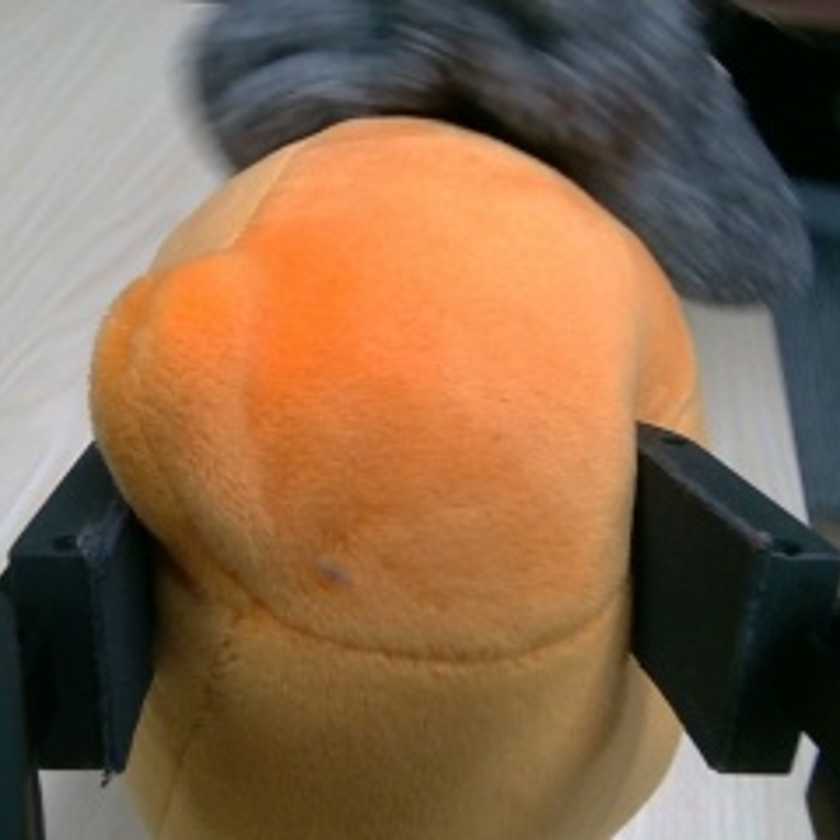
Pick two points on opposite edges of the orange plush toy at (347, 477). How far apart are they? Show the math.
Physical span ≈ 5.3 cm
Edge pixels: (117, 477), (631, 477)
Apparent span = 631 - 117 = 514 px
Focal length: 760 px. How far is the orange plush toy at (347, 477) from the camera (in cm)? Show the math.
Distance = focal length * physical span / apparent span = 760 * 5.3 / 514 = 7.8 cm
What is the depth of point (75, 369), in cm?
26.5
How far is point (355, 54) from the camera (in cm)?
13.1
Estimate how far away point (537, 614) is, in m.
0.074
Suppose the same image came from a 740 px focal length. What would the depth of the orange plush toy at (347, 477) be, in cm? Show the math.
Distance = focal length * physical span / apparent span = 740 * 5.3 / 514 = 7.6 cm
